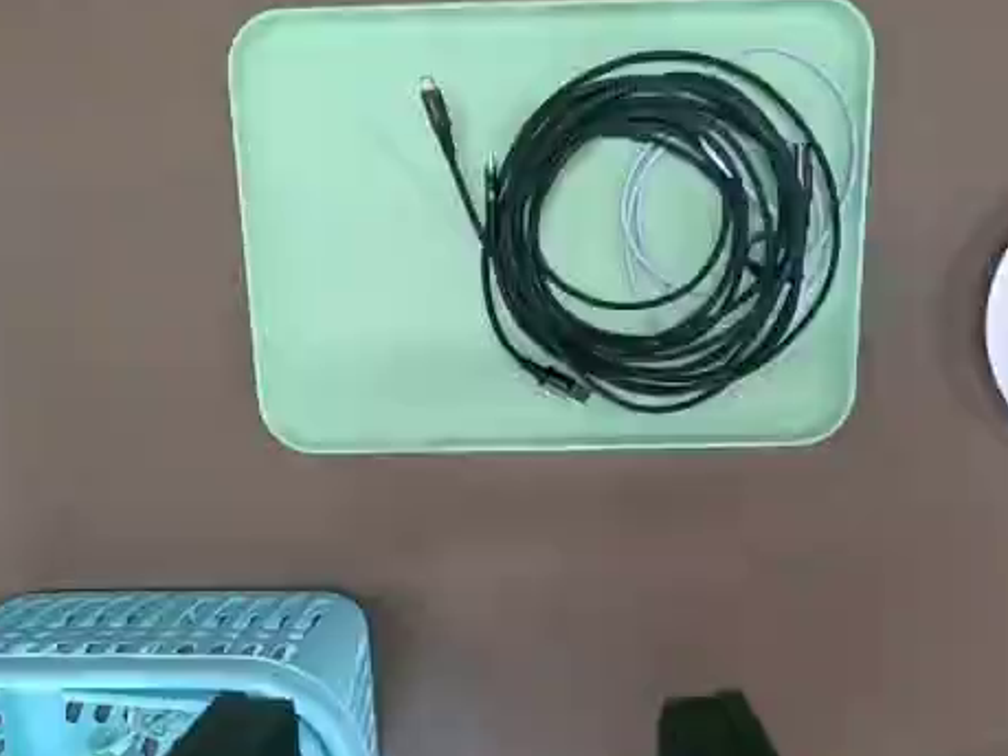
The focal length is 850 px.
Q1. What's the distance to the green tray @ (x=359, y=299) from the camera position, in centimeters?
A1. 53.4

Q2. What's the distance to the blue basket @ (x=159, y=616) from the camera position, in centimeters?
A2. 52.4

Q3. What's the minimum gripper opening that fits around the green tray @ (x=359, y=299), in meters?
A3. 0.270

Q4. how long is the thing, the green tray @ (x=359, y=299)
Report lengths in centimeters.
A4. 38.3

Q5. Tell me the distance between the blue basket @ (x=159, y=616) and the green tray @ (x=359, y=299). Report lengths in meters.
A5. 0.232

